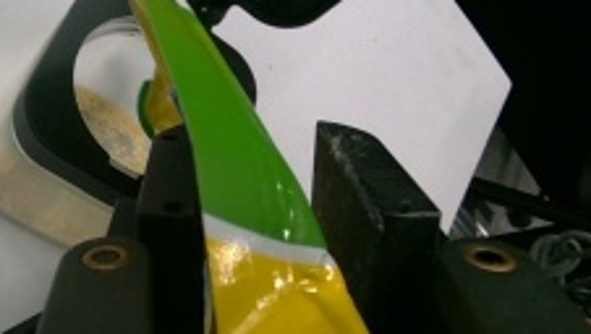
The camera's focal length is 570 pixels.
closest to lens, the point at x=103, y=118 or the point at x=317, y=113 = The point at x=103, y=118.
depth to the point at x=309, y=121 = 349 millimeters.
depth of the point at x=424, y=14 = 461 millimeters.
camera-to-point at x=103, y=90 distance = 261 millimeters.
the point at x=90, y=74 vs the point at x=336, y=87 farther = The point at x=336, y=87.
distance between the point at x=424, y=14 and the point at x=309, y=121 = 171 millimeters.
